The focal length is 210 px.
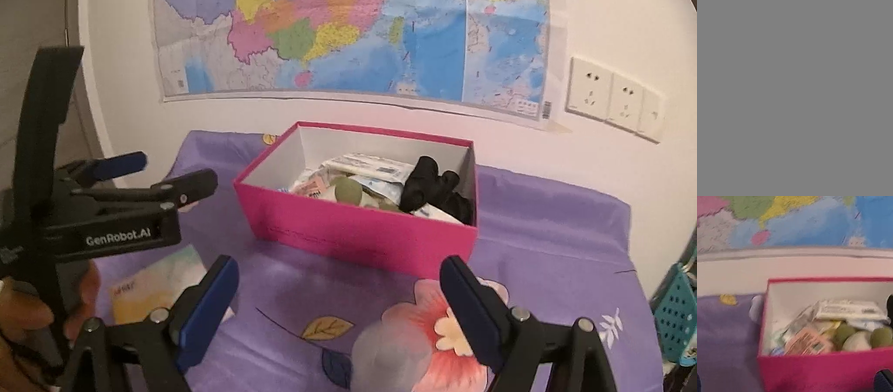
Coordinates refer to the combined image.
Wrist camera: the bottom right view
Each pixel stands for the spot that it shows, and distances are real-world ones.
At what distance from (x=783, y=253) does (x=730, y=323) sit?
0.587 feet

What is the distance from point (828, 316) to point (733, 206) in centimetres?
26.6

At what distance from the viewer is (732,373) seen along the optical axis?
318 millimetres

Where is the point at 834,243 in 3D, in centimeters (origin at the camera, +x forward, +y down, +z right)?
(39.9, -9.8, 7.7)

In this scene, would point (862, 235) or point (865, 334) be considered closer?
point (865, 334)

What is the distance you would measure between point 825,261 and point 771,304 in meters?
0.14

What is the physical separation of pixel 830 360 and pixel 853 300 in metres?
0.19

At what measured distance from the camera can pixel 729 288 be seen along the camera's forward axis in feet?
1.45

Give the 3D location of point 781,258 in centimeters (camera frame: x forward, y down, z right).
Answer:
(41.3, -7.1, -2.6)

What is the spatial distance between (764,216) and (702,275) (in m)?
0.18

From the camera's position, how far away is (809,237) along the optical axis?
394 mm

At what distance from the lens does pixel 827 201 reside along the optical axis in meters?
0.36

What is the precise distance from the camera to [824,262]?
418mm

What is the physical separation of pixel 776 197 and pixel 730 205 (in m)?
0.09

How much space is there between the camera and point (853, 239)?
39.4cm

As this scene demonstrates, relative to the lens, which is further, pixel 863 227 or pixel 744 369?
pixel 863 227

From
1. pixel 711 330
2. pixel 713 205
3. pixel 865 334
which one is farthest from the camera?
pixel 711 330

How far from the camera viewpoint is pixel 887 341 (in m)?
0.23

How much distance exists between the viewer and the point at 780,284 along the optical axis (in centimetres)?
37.7

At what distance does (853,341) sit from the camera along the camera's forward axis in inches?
10.03

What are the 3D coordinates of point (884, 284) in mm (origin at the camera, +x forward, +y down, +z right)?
(381, -20, 173)

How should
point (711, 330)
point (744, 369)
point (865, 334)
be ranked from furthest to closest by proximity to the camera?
point (711, 330), point (744, 369), point (865, 334)

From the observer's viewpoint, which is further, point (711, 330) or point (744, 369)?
point (711, 330)
